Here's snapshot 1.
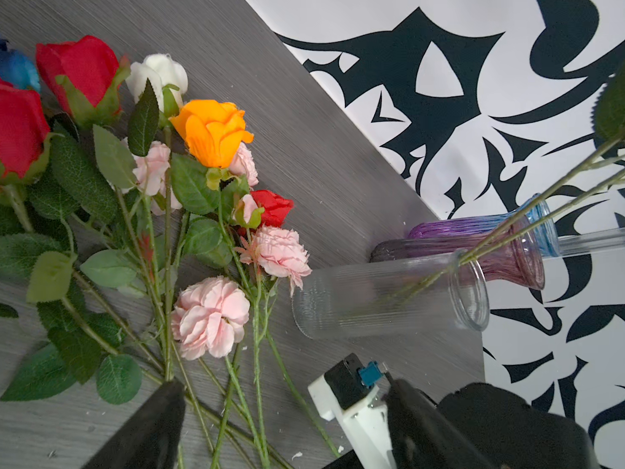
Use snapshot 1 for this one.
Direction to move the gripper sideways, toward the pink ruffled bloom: left.
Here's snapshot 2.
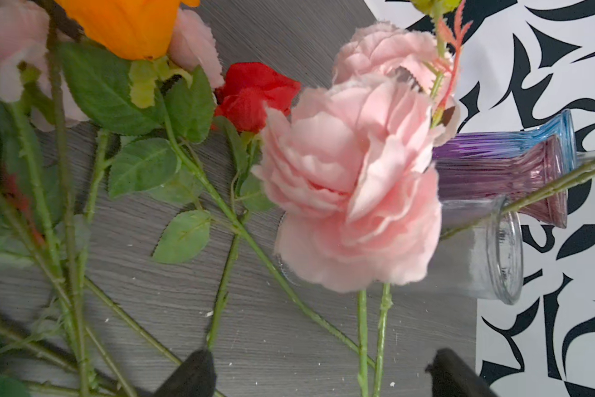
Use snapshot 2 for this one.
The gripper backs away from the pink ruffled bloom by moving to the right.
